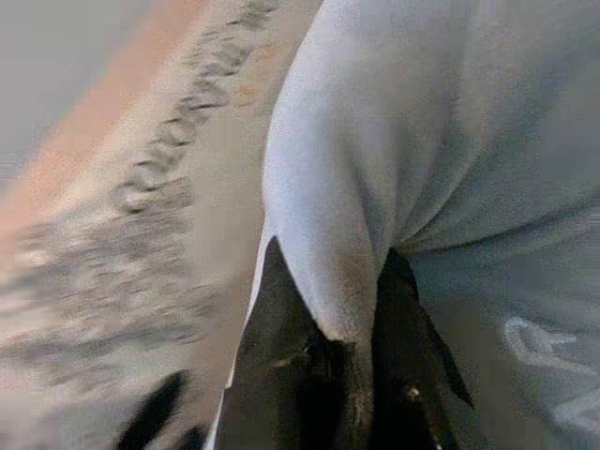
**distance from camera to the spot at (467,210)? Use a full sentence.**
Seen from the camera, the spot at (467,210) lies at a depth of 88mm.

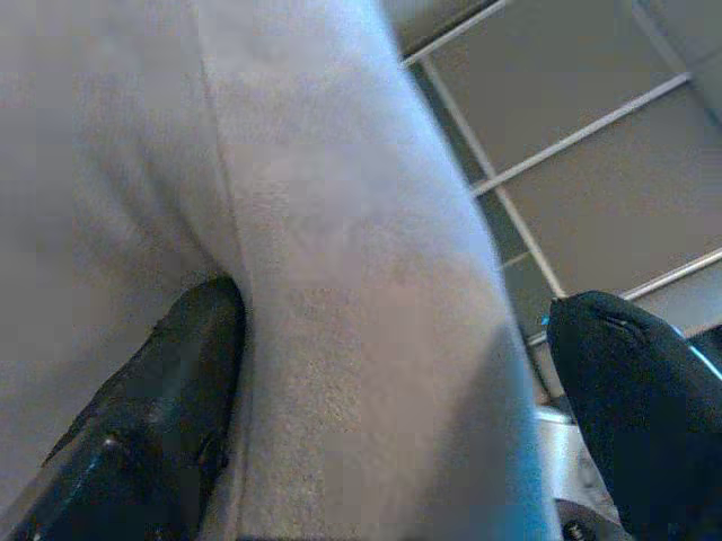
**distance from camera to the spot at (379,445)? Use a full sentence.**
Seen from the camera, the spot at (379,445) lies at a depth of 77mm.

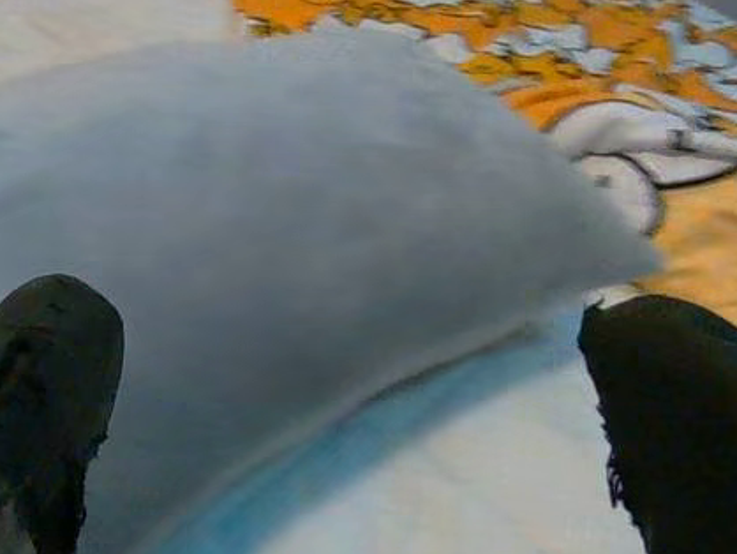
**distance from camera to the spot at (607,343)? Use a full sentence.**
Seen from the camera, the spot at (607,343) lies at a depth of 101mm.

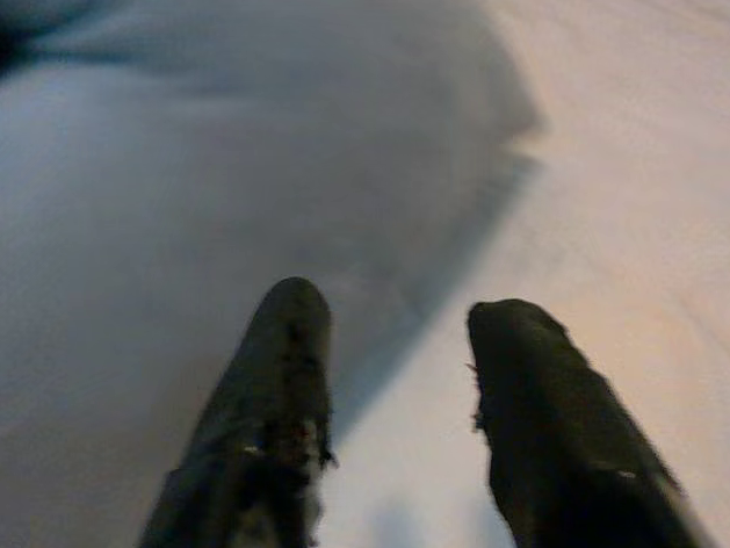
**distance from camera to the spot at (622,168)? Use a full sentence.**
Seen from the camera, the spot at (622,168) lies at a depth of 360mm.

